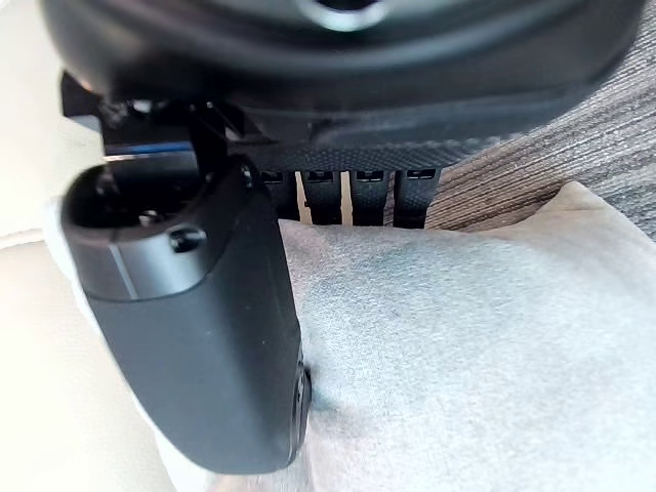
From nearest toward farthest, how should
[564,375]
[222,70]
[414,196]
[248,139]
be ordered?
[222,70]
[248,139]
[564,375]
[414,196]

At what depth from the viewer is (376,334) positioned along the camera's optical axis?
8.4 centimetres

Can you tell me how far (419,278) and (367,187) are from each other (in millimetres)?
45

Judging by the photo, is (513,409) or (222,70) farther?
(513,409)

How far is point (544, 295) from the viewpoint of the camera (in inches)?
3.71

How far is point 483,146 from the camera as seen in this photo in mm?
62

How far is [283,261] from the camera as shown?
6.8 cm

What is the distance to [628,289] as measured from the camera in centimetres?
10.5

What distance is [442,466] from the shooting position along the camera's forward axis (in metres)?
0.073

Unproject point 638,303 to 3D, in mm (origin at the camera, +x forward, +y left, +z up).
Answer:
(100, -100, -18)

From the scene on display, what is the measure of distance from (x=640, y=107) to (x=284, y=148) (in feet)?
1.108

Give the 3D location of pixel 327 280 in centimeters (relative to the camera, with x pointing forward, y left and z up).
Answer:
(8.9, 0.2, -0.9)

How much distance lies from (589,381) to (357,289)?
65 mm

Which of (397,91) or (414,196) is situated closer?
(397,91)

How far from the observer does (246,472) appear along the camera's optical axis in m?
0.067

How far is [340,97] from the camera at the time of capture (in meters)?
0.045

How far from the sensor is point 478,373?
0.265 ft

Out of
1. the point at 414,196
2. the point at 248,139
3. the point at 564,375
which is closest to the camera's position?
the point at 248,139

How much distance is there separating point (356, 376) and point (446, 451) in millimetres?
27

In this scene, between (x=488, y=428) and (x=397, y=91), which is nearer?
(x=397, y=91)

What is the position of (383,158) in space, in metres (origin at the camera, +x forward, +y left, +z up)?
(0.076, -0.012, 0.023)

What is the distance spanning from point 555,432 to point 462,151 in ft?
0.231

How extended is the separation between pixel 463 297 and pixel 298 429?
0.182 ft
